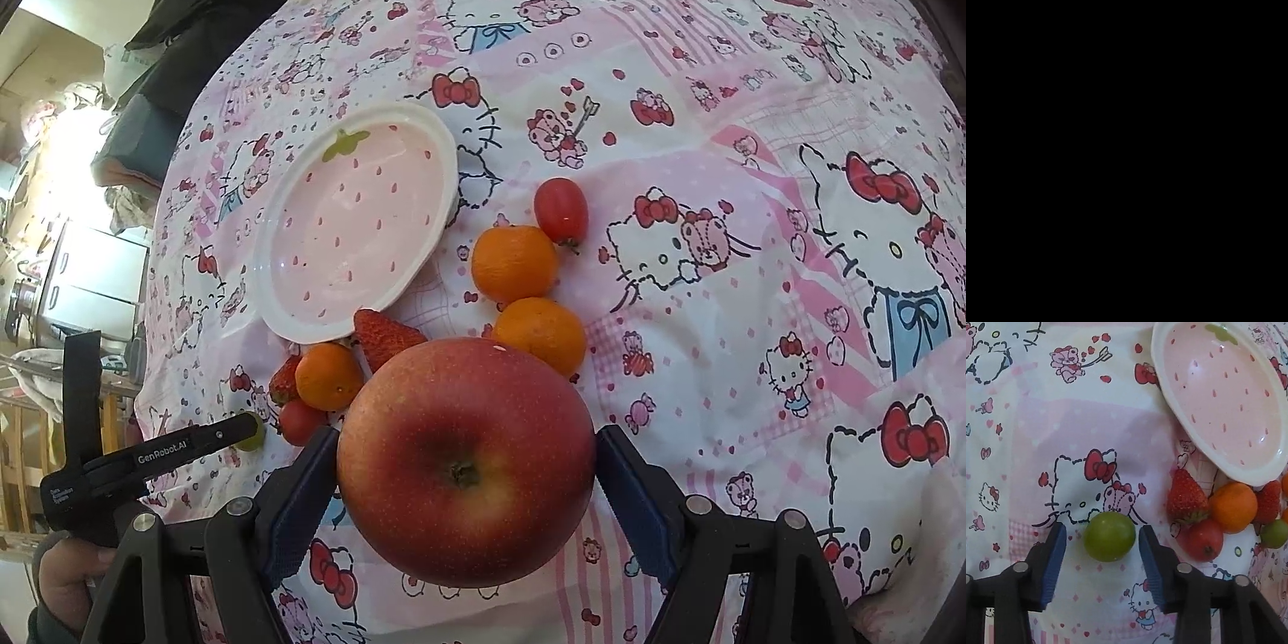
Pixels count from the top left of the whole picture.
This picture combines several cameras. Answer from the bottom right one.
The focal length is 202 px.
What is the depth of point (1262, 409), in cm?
17.6
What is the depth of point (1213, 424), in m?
0.165
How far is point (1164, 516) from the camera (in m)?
0.147
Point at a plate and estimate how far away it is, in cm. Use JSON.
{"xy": [1168, 399], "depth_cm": 12.9}
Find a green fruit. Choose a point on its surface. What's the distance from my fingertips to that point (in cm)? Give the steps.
Where the fingertips would meet: at (1101, 531), depth ≈ 13.1 cm
Green fruit: at (1109, 536), depth ≈ 11.7 cm
Forward = object depth - fingertip depth = 11.7 - 13.1 = -1.4 cm
Right of the fingertips ≈ 0.5 cm
Down from the fingertips ≈ 0.0 cm
Straight-line distance = √(forward² + right² + down²) = √((-1.4)² + 0.5² + 0.0²) = 1.5 cm
